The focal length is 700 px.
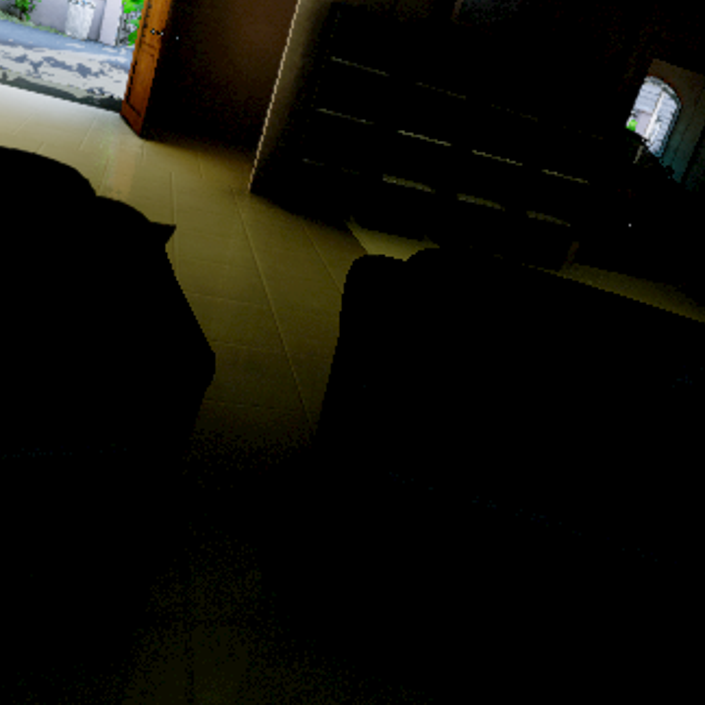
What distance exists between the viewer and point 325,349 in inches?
135

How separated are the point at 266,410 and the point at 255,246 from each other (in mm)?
1977

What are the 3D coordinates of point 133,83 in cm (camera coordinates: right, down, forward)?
(-226, -279, 674)

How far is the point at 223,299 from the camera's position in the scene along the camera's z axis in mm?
3595

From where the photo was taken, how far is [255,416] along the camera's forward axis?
8.91ft

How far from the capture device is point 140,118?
6400 mm

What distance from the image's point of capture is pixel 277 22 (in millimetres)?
7020

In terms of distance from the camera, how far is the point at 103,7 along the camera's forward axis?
16056 millimetres

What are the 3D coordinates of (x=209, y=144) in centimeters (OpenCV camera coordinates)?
(-152, -224, 708)

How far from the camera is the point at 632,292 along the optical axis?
660 cm

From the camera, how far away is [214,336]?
3197 mm

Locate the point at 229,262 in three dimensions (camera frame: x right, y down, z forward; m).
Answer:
(-0.74, -0.57, 4.10)

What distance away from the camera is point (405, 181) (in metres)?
5.79

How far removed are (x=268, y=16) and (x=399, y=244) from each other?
3.29m
